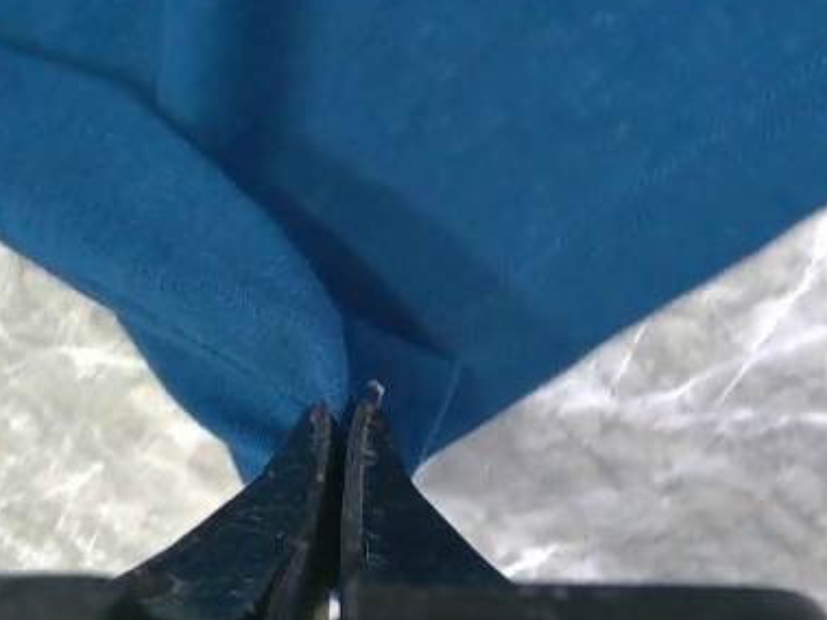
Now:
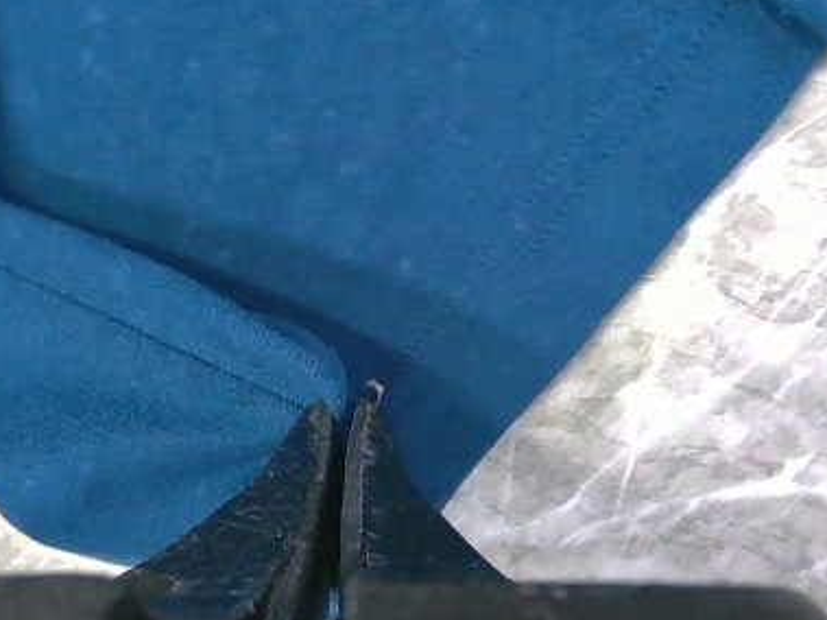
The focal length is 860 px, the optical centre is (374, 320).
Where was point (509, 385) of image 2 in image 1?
[665, 271]
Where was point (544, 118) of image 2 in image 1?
[794, 30]
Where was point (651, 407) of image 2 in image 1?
[781, 325]
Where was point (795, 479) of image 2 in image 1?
out of view
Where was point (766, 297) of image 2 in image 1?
out of view
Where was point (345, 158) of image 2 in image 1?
[591, 12]
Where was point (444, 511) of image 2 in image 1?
[557, 372]
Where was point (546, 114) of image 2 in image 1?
[798, 26]
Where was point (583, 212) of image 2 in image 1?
[796, 130]
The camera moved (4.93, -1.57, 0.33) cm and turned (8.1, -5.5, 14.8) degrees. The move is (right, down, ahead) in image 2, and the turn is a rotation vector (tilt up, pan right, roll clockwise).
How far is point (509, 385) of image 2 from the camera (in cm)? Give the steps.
Match in image 1: (665, 271)
Lens distortion: small
Without the rotation = (665, 271) rotated by (-8.1, 5.5, -14.8) degrees = (751, 306)
Disparity in x = 751 - 509 = 242 px
Pixels from centre = 751 - 374 = 377 px
Depth = (focal length · move right - pixels from centre · move ahead) / disparity = (860 · 4.93 - 377 · 0.33) / 242 = (4239.8 - 124.41) / 242 = 4115.39 / 242 = 17.0 cm
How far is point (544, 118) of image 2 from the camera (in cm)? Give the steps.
Match in image 1: (794, 30)
Lens distortion: small
Without the rotation = (794, 30) rotated by (-8.1, 5.5, -14.8) degrees = (804, 42)
Disparity in x = 804 - 544 = 260 px
Pixels from centre = 804 - 374 = 430 px
Depth = (focal length · move right - pixels from centre · move ahead) / disparity = (860 · 4.93 - 430 · 0.33) / 260 = (4239.8 - 141.9) / 260 = 4097.9 / 260 = 15.8 cm
